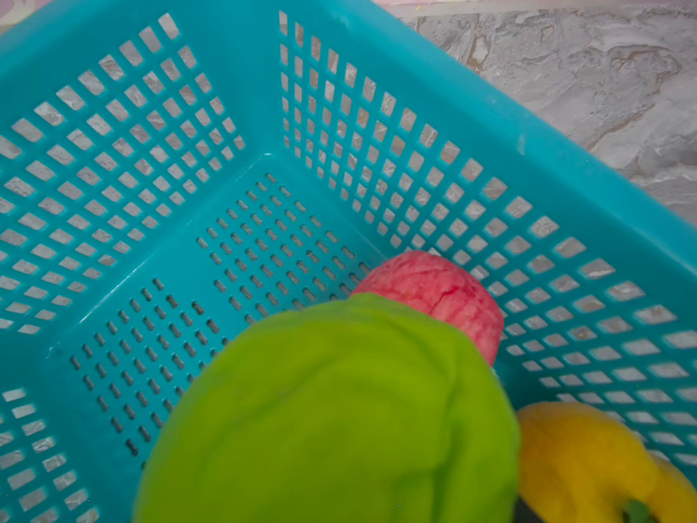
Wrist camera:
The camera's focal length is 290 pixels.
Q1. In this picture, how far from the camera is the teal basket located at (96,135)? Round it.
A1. 5 in.

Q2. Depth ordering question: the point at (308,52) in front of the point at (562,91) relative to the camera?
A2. Yes.

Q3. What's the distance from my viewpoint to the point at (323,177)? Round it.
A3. 7 in.

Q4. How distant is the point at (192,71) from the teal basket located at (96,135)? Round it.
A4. 2 in.

